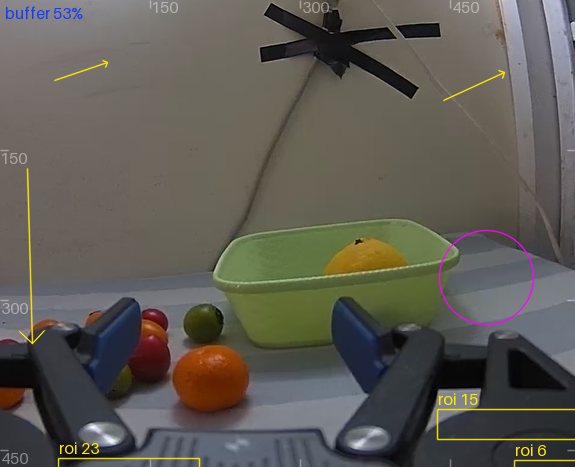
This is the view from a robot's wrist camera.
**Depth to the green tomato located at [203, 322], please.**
32.5cm.

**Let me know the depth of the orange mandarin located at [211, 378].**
22.9cm.

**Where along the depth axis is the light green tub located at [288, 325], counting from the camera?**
30.0cm.

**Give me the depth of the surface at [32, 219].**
53.3cm.

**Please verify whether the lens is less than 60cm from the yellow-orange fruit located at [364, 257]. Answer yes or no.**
Yes.

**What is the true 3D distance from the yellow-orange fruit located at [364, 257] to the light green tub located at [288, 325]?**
7.0cm.

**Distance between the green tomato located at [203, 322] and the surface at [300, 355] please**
7.9cm.

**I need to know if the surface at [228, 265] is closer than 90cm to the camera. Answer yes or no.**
Yes.

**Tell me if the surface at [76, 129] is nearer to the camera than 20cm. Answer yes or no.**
No.

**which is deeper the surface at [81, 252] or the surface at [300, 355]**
The surface at [81, 252].

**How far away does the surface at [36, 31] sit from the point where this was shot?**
48.0cm.

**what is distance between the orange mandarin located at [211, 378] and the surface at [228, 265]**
15.5cm.

